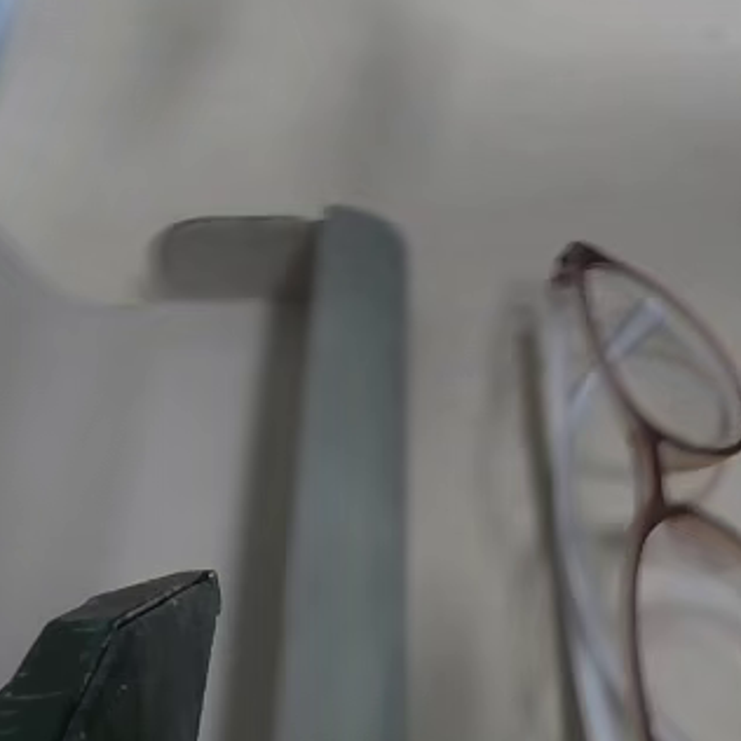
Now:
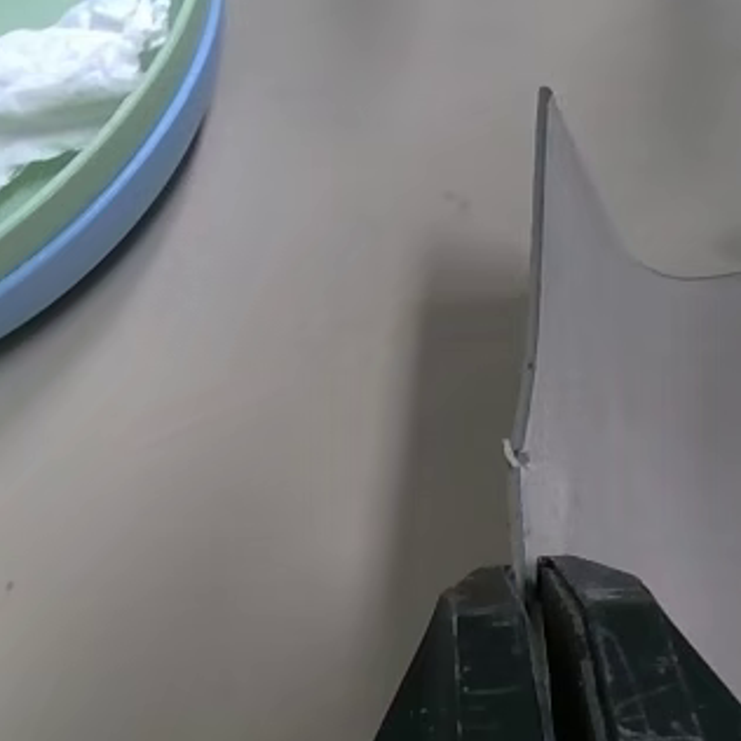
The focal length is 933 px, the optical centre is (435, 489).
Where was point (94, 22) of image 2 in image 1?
out of view
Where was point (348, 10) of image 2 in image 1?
[101, 49]
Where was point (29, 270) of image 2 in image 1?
out of view
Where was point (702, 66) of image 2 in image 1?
[369, 139]
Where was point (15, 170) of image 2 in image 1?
out of view
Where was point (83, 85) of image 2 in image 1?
out of view
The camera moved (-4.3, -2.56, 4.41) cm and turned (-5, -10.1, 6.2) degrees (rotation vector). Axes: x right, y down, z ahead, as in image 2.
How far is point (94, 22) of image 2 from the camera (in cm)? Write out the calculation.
Match in image 1: out of view, so can't triangulate
Depth ≈ 21.0 cm
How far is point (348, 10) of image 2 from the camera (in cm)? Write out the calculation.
Match in image 1: (101, 49)
Lens distortion: small
With the camera's turn undone = (101, 49) rotated by (5, 10.1, -6.2) degrees = (218, 1)
Disparity in x = 218 − 348 = -130 px
Pixels from centre = 218 − 435 = -217 px
Depth = (focal length × move right − pixels from centre × move ahead) / disparity = (933 × (-4.3) − (-217) × 4.41) / (-130) = (-4011.9 − (-956.97)) / (-130) = -3054.93 / (-130) = 23.5 cm
